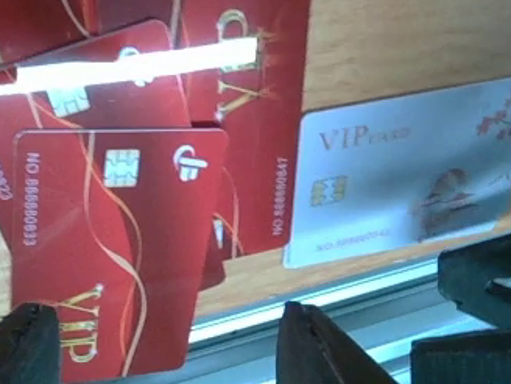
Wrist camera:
Input: Would moving the gripper leftward in the image take it from the white credit card at <416, 167> toward the red credit card at <112, 217>?
Output: Yes.
Input: If a cursor that belongs on the red credit card at <112, 217> sat on the white credit card at <416, 167> instead, which way would it be off, left or right?
Output: Right.
